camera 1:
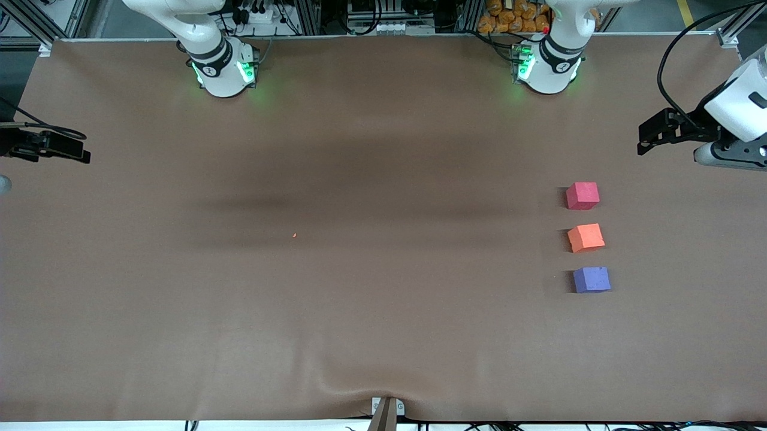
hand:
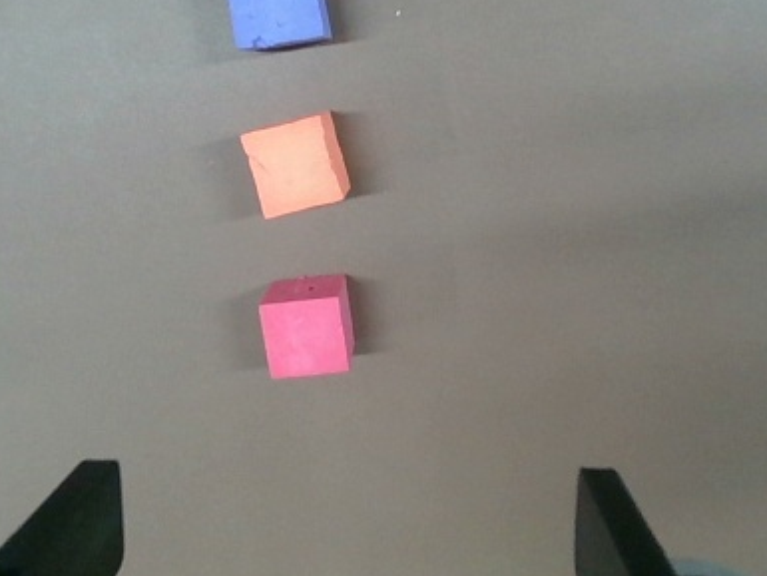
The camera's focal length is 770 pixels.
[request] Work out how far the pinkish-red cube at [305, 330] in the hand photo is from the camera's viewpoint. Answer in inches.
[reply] About 22.5 inches.
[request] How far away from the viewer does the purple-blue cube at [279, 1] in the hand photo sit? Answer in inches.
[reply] Around 20.6 inches.
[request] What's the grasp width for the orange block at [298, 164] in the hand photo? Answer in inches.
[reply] Around 2.6 inches across.
